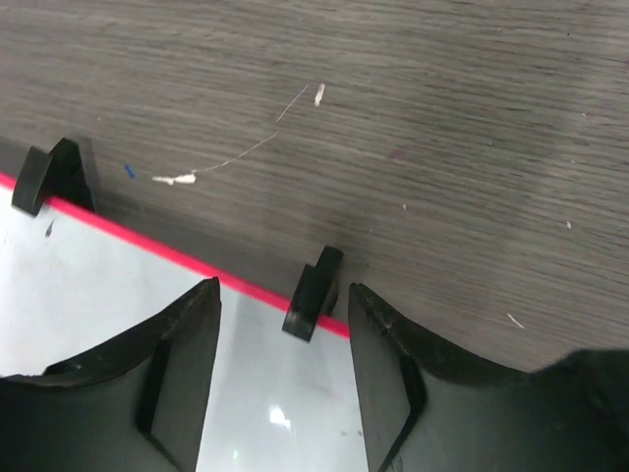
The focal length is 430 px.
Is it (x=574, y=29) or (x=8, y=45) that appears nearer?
(x=574, y=29)

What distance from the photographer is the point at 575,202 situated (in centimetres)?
14.7

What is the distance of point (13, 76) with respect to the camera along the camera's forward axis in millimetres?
204

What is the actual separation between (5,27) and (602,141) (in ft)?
0.809

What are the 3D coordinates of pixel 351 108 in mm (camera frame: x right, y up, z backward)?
(13, 46, -154)

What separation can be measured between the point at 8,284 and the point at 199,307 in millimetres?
149

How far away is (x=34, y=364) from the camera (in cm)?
19.7

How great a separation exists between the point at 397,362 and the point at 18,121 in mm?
244

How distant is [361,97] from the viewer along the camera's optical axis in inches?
5.94

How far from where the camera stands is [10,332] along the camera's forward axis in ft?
0.652

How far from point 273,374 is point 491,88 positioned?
0.454 ft

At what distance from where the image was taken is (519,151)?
143 millimetres

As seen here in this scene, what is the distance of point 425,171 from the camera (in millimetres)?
159

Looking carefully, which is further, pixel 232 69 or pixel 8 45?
pixel 8 45

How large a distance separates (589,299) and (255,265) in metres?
0.147

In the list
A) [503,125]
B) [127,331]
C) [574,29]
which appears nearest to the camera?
[127,331]

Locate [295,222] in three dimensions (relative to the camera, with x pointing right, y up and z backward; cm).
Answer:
(-0.9, 0.6, -19.5)

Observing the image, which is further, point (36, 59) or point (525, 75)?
point (36, 59)

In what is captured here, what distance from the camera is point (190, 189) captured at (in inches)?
8.13

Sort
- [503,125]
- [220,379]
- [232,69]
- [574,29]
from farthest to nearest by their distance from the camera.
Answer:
[220,379] > [232,69] > [503,125] > [574,29]

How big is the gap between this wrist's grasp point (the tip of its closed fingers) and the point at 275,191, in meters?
0.056

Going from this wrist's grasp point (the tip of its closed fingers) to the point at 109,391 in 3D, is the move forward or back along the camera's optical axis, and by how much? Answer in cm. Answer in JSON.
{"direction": "back", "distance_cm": 9.4}

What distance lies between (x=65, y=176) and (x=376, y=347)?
0.592 ft

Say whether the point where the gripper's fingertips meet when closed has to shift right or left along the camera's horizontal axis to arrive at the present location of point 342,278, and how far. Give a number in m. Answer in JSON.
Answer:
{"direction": "right", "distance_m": 0.024}

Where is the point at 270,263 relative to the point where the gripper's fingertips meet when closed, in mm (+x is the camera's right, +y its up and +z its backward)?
(-12, 5, -68)

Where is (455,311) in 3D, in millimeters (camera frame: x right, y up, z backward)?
(63, -34, -192)

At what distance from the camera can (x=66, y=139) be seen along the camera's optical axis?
0.681ft
